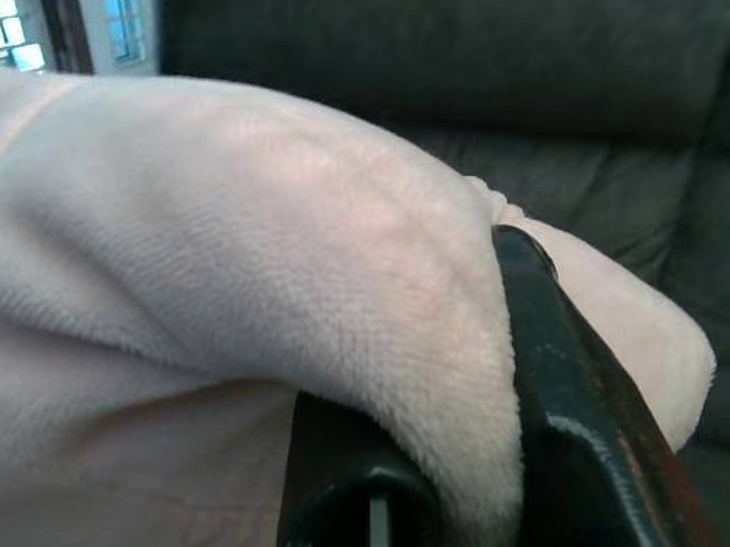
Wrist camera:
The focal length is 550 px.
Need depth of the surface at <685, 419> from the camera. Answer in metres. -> 0.099
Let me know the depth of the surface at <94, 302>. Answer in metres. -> 0.061
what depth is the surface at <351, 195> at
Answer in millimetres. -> 59
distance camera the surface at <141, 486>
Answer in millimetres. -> 79
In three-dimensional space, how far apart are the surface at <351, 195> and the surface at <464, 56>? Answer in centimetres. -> 58.3
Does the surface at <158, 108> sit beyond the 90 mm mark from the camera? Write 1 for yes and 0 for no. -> 0
